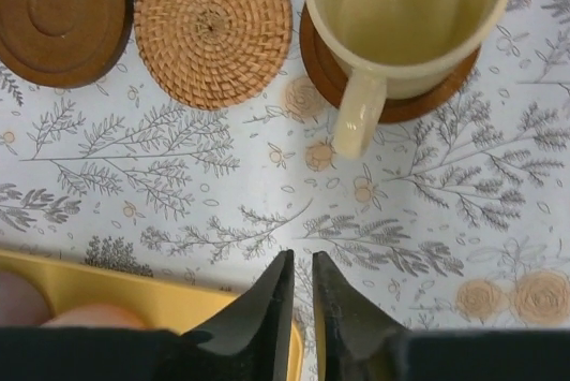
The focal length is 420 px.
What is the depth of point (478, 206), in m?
0.27
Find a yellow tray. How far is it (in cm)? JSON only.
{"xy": [166, 305], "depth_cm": 30.9}
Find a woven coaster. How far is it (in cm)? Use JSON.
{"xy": [213, 8], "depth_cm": 26.9}
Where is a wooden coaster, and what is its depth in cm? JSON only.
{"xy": [55, 5], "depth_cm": 28.3}
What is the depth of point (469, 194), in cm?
27.0
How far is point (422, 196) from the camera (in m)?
0.28
